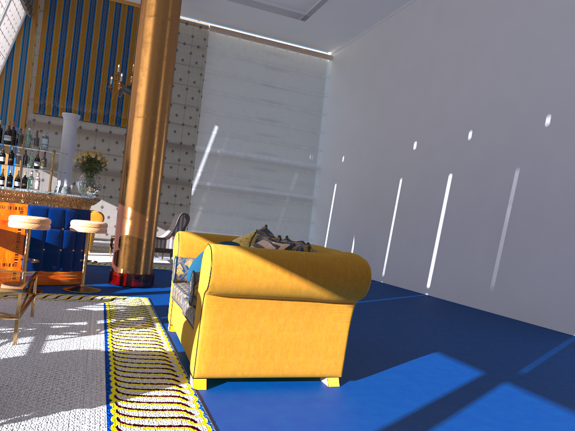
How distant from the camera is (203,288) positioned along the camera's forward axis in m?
2.76

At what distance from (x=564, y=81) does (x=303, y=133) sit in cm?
776

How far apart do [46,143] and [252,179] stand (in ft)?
22.2

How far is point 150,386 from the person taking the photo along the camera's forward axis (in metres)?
2.77

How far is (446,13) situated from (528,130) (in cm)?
332

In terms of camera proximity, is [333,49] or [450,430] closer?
[450,430]

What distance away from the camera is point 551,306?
6.44m

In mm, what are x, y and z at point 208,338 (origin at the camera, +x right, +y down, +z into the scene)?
(-507, 665, 2820)

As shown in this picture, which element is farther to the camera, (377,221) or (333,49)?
(333,49)

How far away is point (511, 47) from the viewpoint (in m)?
7.55

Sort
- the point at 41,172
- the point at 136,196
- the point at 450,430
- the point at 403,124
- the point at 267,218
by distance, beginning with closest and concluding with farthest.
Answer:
the point at 450,430, the point at 136,196, the point at 41,172, the point at 403,124, the point at 267,218

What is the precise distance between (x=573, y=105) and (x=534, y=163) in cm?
89

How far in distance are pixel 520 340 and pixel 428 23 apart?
668 cm

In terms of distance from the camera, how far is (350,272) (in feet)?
9.67

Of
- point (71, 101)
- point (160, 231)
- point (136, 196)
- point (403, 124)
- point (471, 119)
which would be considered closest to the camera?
point (136, 196)

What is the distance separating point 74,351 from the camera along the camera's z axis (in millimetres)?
3274

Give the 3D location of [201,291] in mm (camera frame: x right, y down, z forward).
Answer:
(-546, 399, 2807)

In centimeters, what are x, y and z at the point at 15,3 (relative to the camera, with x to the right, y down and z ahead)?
(-579, -446, 1019)

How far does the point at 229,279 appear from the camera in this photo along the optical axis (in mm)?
2693

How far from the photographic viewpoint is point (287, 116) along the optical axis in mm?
13370

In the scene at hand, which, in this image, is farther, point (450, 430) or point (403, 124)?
point (403, 124)

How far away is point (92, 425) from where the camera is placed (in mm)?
2204

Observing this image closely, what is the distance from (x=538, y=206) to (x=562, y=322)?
5.12ft
